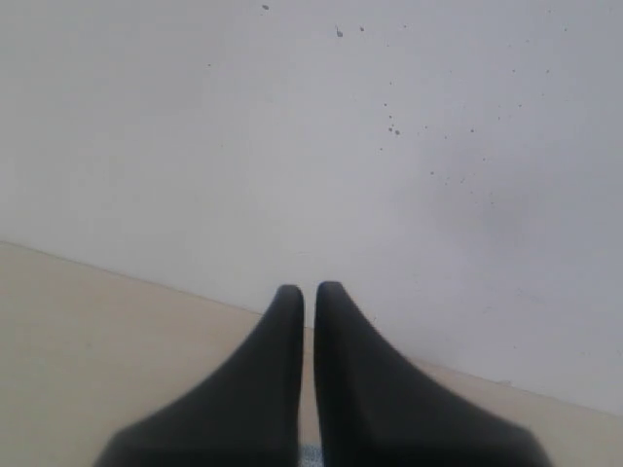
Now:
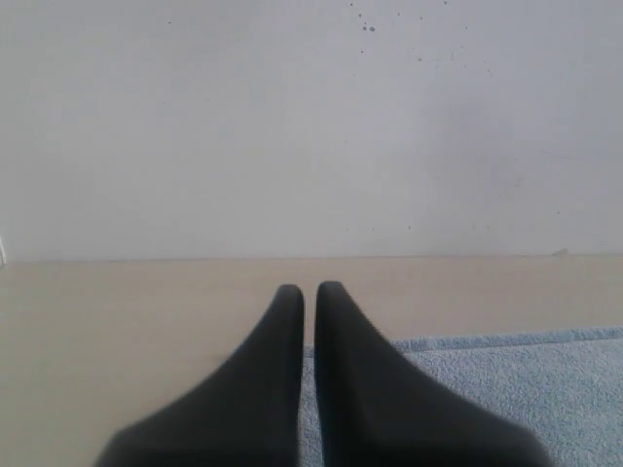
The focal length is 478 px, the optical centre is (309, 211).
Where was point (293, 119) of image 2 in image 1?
[298, 188]
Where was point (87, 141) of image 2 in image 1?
[93, 147]
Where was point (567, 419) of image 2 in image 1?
out of view
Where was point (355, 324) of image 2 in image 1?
on the gripper
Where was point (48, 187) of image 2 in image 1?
[41, 177]
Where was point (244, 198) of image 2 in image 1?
[229, 245]
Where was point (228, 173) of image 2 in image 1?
[220, 218]
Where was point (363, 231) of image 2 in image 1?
hidden
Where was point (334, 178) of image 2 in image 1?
[319, 253]
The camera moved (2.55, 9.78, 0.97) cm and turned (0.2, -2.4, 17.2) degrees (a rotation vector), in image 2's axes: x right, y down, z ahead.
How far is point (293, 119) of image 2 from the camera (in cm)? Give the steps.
Same point in image 1: (298, 188)
Lens distortion: small
With the camera's turn undone = (298, 188) rotated by (-0.2, 2.4, -17.2) degrees = (312, 191)
Disparity in y = 191 − 119 = 72 px
Pixels from centre = 191 − 211 = -20 px
Depth = (focal length × move down − pixels from centre × move ahead) / disparity = (478 × 9.78 − (-20) × 0.97) / 72 = (4674.84 − (-19.4)) / 72 = 4694.24 / 72 = 65.2 cm
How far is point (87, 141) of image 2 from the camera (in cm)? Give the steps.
Same point in image 1: (93, 147)
Lens distortion: small
With the camera's turn undone = (93, 147) rotated by (-0.2, 2.4, -17.2) degrees = (108, 212)
Disparity in y = 212 − 141 = 71 px
Pixels from centre = 212 − 211 = 1 px
Depth = (focal length × move down − pixels from centre × move ahead) / disparity = (478 × 9.78 − 1 × 0.97) / 71 = (4674.84 − 0.97) / 71 = 4673.87 / 71 = 65.8 cm
